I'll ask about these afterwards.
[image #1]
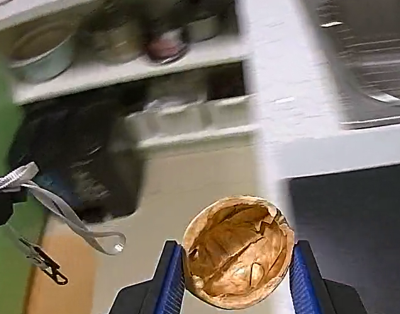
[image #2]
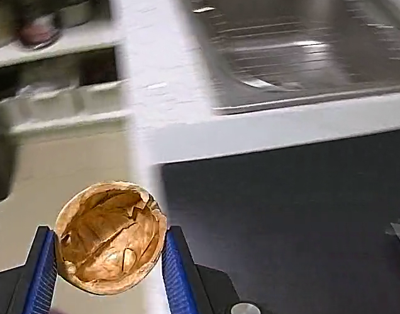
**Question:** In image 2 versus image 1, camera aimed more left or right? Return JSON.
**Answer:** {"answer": "right"}

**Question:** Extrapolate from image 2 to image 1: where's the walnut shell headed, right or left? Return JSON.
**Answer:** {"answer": "right"}

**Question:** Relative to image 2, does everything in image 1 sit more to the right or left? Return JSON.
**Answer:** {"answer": "right"}

